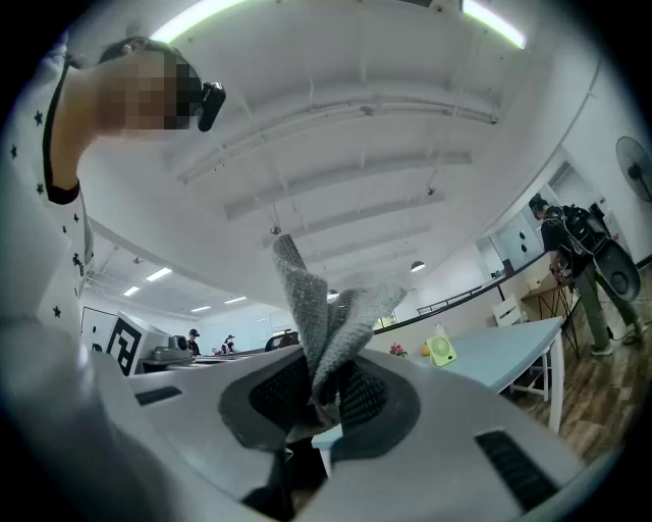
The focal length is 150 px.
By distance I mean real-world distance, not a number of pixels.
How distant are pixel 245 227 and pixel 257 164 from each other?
148.3 cm

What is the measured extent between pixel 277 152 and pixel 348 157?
119.4 centimetres

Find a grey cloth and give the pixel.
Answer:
(323, 321)

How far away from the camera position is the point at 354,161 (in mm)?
2405

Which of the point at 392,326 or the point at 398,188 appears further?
the point at 398,188

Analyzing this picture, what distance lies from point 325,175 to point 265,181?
1084mm

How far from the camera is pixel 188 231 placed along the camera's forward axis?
1.952 metres

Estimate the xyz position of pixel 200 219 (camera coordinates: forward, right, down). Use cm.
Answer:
(217.1, -218.4, -79.5)

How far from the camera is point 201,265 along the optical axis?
2163 mm

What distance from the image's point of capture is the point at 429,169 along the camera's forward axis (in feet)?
8.939

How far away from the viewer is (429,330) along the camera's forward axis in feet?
3.374

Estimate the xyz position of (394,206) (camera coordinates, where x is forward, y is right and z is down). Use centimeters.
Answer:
(374.4, 183.1, -157.2)

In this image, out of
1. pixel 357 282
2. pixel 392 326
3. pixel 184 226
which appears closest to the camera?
pixel 392 326

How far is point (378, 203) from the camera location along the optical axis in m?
3.637

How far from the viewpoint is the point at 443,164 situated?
246.6 cm

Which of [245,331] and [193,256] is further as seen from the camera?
[245,331]

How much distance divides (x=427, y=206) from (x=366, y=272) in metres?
3.253

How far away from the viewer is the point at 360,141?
2031mm
